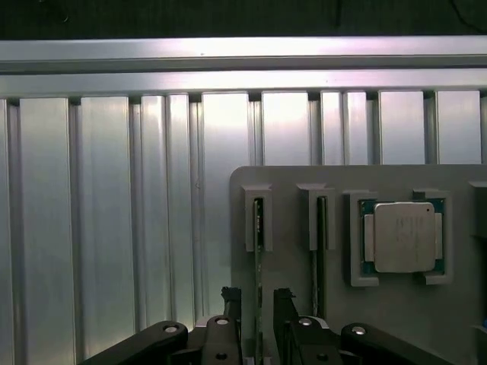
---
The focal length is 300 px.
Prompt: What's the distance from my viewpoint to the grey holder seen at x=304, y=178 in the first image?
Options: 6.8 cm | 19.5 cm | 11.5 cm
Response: 19.5 cm

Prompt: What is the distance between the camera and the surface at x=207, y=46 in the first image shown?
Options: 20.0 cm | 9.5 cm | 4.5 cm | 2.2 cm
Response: 20.0 cm

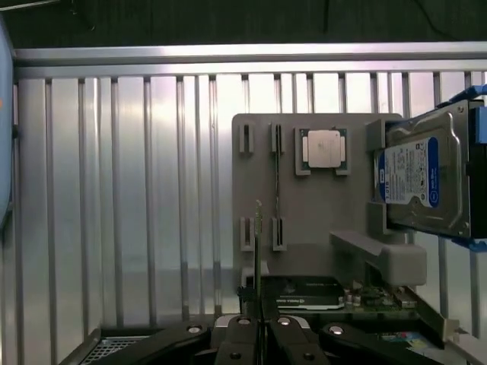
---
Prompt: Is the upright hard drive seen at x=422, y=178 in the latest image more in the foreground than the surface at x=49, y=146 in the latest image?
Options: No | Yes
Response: Yes

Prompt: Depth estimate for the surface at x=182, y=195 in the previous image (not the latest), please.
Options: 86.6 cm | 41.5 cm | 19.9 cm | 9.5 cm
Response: 19.9 cm

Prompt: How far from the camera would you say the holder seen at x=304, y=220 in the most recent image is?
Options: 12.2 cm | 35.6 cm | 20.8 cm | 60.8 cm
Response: 35.6 cm

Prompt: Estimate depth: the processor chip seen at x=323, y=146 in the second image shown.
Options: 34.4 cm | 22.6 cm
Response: 34.4 cm

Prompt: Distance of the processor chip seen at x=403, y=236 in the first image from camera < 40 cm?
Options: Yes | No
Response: Yes

